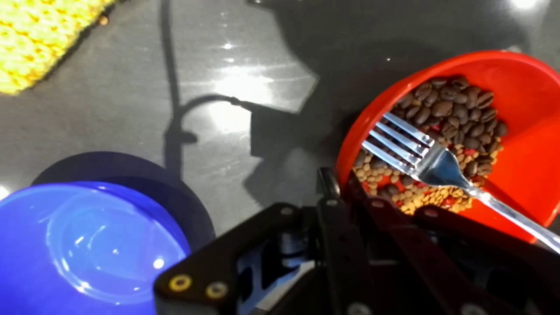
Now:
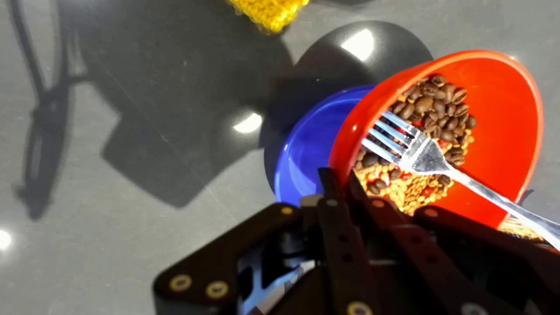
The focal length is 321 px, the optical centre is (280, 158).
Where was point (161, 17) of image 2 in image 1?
out of view
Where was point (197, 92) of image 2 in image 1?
out of view
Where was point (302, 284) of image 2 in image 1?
on the gripper
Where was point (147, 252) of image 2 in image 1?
out of view
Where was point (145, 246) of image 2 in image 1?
out of view
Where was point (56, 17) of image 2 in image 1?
out of view
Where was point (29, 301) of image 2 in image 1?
out of view
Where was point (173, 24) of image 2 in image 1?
out of view
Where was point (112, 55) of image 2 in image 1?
out of view
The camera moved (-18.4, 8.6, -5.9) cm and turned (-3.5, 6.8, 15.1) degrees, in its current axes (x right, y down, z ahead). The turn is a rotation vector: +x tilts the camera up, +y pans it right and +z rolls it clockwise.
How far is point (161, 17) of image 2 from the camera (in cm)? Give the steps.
Match in image 1: out of view, so can't triangulate
Estimated depth ≈ 22.3 cm
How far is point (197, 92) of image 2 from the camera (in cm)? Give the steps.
Match in image 1: out of view, so can't triangulate
Estimated depth ≈ 24.5 cm
